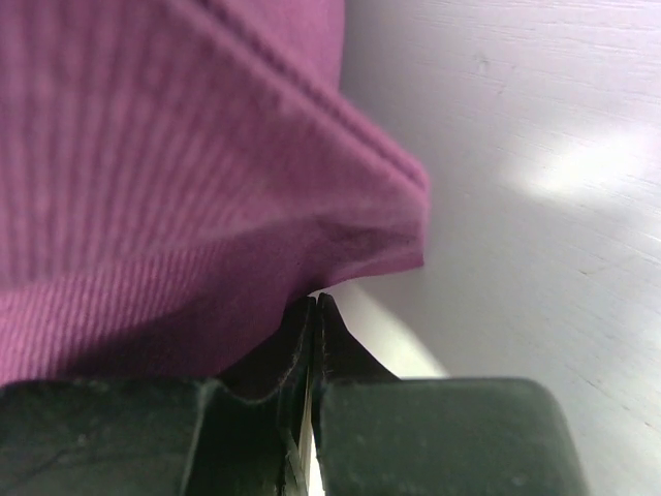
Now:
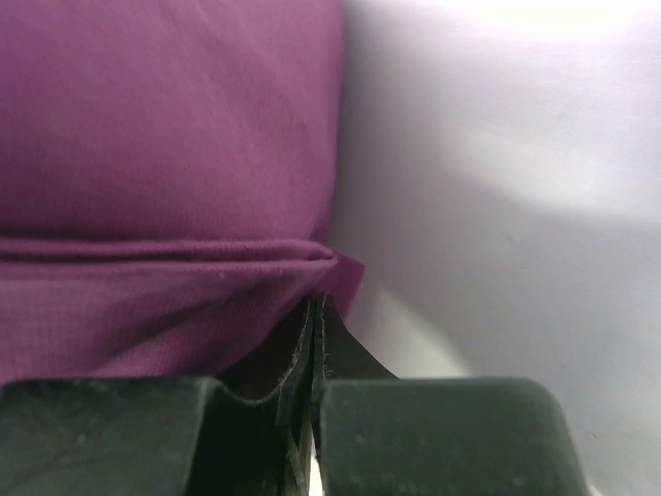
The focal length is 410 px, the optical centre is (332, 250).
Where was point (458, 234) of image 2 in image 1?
[423, 74]
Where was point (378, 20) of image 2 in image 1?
out of view
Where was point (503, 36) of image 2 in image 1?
out of view
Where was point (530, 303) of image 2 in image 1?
[508, 131]
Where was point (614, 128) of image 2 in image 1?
out of view
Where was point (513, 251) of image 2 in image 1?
[487, 72]
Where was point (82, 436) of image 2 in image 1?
on the gripper
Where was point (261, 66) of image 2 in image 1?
out of view
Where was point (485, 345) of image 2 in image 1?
[459, 202]
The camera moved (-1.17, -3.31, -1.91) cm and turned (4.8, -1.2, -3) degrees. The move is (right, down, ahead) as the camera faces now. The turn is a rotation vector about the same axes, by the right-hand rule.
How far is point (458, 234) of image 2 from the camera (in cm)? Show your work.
Match in image 1: (423, 74)
Lens distortion: small
Without the rotation = (423, 74) rotated by (-4.8, 1.2, 3) degrees = (437, 118)
Shift in y = 118 - 234 = -116 px
Pixels from centre = 118 - 250 = -132 px
Depth = (focal length * move down - pixels from centre * move ahead) / shift = (410 * (-3.31) - (-132) * (-1.91)) / (-116) = (-1357.1 - 252.12) / (-116) = -1609.22 / (-116) = 13.9 cm
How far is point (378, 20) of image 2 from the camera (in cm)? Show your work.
Match in image 1: out of view, so can't triangulate
Depth by eye ≈ 15.9 cm
